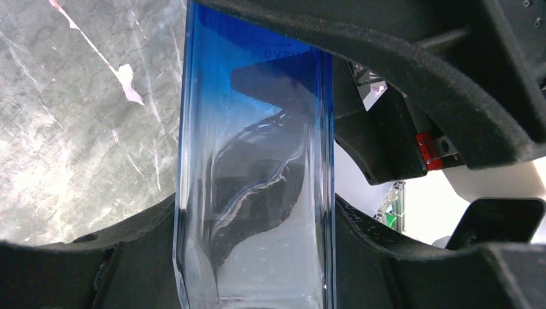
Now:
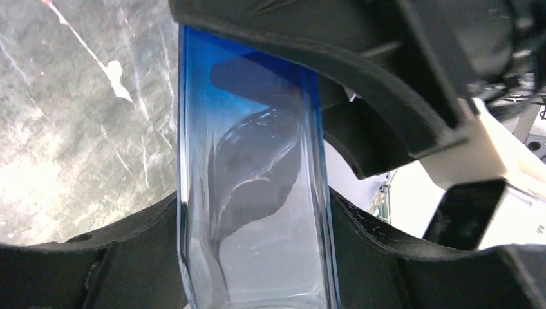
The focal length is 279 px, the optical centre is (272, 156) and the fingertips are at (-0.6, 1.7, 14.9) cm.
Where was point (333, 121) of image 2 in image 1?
[348, 129]
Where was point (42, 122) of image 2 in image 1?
[55, 128]
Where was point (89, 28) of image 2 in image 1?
[100, 31]
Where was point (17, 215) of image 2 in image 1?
[32, 220]
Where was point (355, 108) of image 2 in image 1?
[371, 118]
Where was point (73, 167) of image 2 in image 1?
[85, 172]
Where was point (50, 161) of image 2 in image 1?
[63, 166]
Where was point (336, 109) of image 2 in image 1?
[353, 117]
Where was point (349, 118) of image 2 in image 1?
[365, 127]
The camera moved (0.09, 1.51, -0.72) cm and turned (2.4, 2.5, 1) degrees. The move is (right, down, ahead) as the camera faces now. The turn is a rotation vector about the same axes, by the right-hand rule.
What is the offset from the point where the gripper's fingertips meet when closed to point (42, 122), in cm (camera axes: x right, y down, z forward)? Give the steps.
In image 1: (55, 128)
Lens distortion: small
Without the rotation = (55, 128) rotated by (-2.4, -2.5, -1) degrees = (35, 143)
Shift in y = 143 - 122 = 21 px
Pixels from centre = 143 - 156 = -13 px
Depth = (focal length * move down - pixels from centre * move ahead) / shift = (279 * 1.51 - (-13) * (-0.72)) / 21 = (421.29 - 9.36) / 21 = 411.93 / 21 = 19.6 cm
Right of the camera: about -16.4 cm
Down from the camera: about -2.4 cm
From the fingertips = (right, down, depth) - fingertips = (-16.4, -2.4, 19.6) - (-0.6, 1.7, 14.9) = (-15.8, -4.1, 4.7) cm
Between the fingers? no
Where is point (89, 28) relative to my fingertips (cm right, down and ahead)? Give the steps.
In image 1: (100, 31)
Lens distortion: small
Without the rotation = (100, 31) rotated by (-2.4, -2.5, -1) degrees = (84, 45)
Shift in y = 45 - 28 = 17 px
Pixels from centre = 45 - 156 = -111 px
Depth = (focal length * move down - pixels from centre * move ahead) / shift = (279 * 1.51 - (-111) * (-0.72)) / 17 = (421.29 - 79.92) / 17 = 341.37 / 17 = 20.1 cm
Right of the camera: about -13.3 cm
Down from the camera: about -9.4 cm
From the fingertips = (right, down, depth) - fingertips = (-13.3, -9.4, 20.1) - (-0.6, 1.7, 14.9) = (-12.7, -11.1, 5.2) cm
Between the fingers? no
